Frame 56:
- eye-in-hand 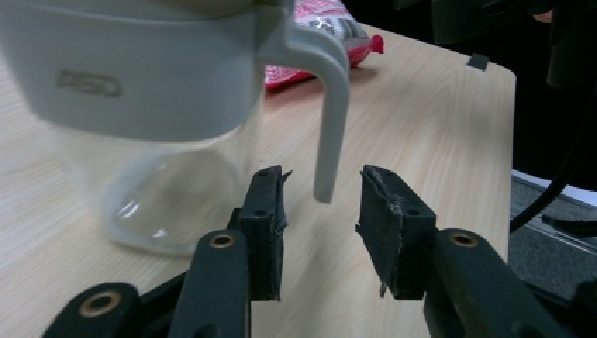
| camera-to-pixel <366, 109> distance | 10.0 in |
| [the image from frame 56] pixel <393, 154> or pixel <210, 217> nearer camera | pixel <210, 217> |
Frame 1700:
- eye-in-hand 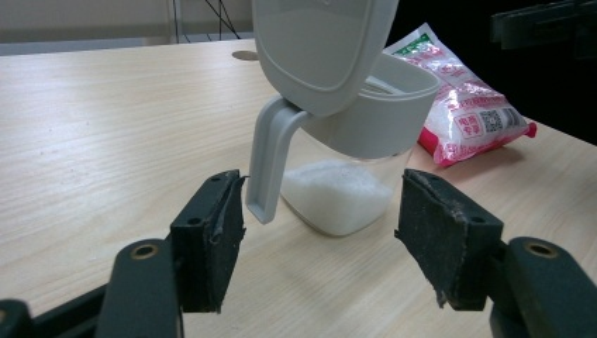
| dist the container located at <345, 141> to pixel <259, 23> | 2.9 in |
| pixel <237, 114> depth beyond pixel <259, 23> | 6.8 in |
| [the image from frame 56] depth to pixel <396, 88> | 11.5 in |
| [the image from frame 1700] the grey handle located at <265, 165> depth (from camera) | 6.5 in |
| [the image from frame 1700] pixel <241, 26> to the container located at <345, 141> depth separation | 61.4 in |
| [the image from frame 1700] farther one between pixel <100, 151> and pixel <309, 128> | pixel <100, 151> |
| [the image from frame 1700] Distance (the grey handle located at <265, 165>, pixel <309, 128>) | 1.3 in |
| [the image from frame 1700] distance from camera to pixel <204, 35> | 65.7 in |
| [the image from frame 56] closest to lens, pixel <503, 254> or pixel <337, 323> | pixel <337, 323> |
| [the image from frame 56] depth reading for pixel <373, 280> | 5.6 in |
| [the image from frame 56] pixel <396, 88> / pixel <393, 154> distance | 4.1 in |
